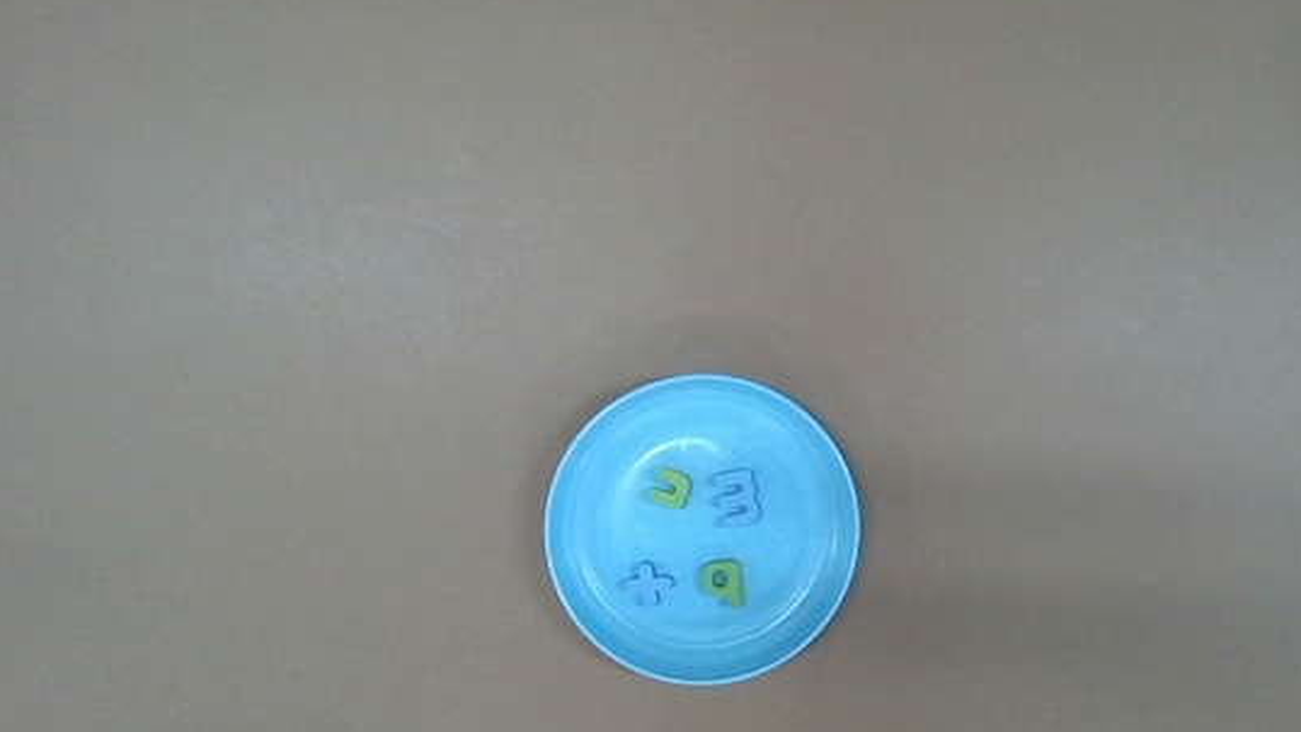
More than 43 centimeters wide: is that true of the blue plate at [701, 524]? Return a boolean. False
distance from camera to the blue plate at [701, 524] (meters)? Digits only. 0.615
